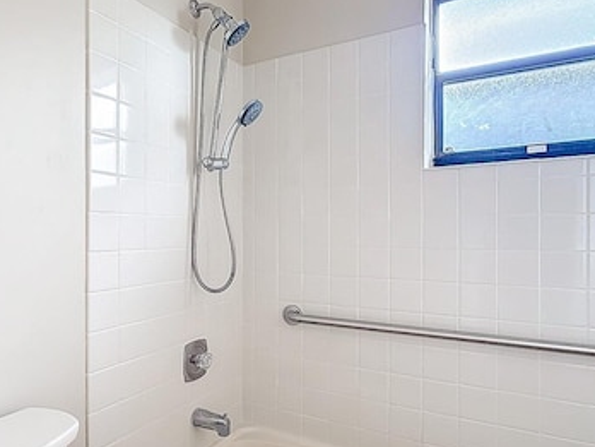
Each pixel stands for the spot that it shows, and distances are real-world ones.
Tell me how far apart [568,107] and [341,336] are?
3.51 ft

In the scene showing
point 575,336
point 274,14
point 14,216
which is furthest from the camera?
point 274,14

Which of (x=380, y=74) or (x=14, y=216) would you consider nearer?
(x=14, y=216)

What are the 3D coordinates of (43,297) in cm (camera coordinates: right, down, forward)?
(-64, 18, 102)

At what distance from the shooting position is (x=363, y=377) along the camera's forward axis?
171 cm

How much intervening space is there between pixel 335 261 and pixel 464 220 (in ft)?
1.52

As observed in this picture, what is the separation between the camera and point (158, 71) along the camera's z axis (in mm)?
1430

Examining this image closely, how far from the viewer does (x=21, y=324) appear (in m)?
0.96

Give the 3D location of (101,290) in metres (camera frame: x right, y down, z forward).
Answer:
(-0.57, 0.19, 1.19)

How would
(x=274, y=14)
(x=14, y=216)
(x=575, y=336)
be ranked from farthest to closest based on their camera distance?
(x=274, y=14)
(x=575, y=336)
(x=14, y=216)

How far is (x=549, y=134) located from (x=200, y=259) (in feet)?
4.08

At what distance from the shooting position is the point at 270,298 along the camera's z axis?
1.87 metres

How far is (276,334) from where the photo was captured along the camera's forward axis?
1854 mm

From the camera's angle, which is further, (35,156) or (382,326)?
(382,326)

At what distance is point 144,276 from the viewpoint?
4.49 ft

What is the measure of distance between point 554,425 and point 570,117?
96cm

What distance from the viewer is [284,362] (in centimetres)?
183

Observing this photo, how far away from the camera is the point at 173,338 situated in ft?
4.90

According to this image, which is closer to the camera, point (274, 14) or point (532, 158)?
point (532, 158)

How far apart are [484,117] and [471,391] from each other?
94cm

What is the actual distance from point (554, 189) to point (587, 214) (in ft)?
0.36

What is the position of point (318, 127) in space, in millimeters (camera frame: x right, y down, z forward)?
(62, -372, 1798)

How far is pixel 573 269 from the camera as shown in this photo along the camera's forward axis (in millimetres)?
1474
